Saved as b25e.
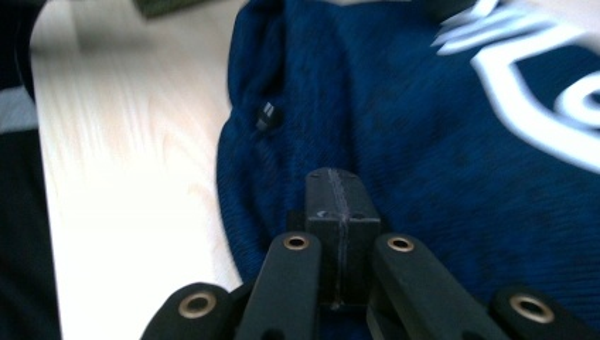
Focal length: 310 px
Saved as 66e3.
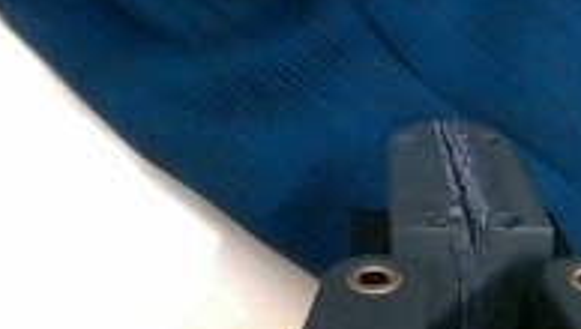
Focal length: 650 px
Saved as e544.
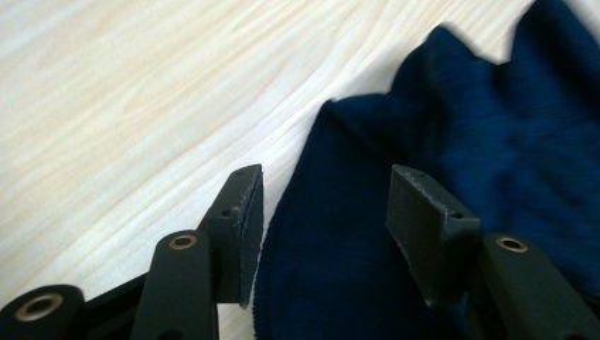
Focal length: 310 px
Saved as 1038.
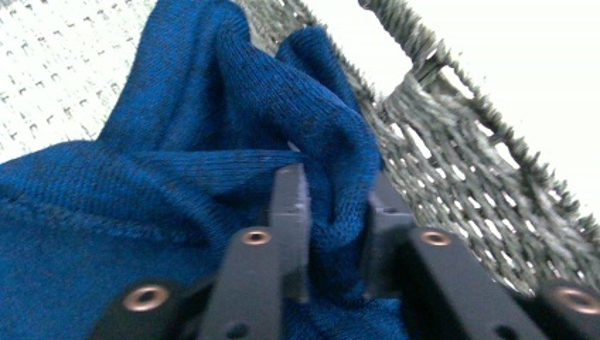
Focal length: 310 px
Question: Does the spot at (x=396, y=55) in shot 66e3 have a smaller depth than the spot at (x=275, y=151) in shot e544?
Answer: Yes.

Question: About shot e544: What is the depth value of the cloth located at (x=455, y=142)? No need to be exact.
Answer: Roughly 0.16 m.

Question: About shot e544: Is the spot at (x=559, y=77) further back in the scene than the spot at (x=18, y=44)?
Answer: No.

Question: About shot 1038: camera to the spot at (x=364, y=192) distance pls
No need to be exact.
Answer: Roughly 0.08 m.

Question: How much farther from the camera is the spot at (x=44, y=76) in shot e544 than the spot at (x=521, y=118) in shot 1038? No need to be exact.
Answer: 0.13 m.

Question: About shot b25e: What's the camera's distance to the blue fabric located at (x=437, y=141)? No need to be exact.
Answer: Roughly 0.16 m.

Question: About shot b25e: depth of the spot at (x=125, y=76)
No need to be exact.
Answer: Roughly 0.22 m.

